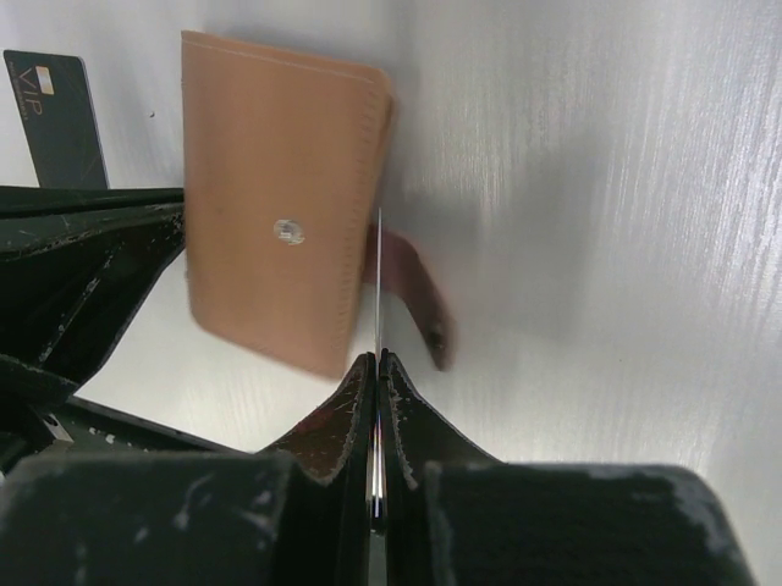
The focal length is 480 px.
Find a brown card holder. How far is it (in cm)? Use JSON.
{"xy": [288, 128], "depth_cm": 14.1}
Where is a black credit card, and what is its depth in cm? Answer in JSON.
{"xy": [50, 86], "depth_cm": 20.9}
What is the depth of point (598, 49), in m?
0.116
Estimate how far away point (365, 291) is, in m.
0.175
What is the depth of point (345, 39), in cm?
14.3
